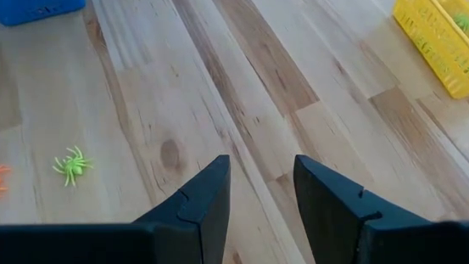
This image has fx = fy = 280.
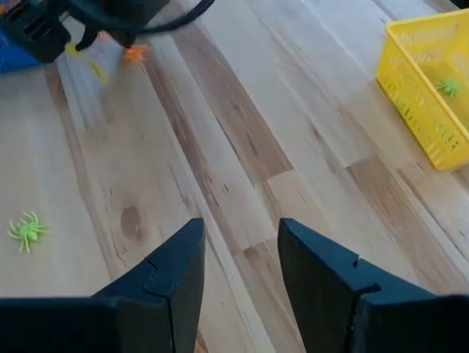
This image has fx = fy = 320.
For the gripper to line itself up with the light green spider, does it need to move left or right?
left
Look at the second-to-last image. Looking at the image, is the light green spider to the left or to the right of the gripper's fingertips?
left
